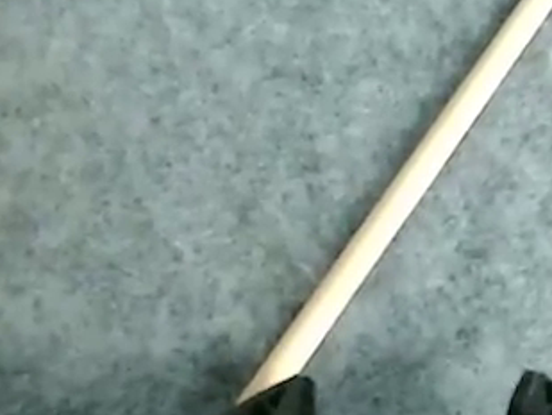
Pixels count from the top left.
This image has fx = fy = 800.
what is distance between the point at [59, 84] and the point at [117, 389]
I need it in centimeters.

About 5.3 cm

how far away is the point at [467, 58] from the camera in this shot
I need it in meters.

About 0.149 m

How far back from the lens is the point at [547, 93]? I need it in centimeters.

About 14.7 cm

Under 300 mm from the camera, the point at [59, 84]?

Yes

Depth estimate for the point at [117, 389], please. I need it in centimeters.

About 13.3 cm

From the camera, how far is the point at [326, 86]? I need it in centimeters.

About 14.7 cm

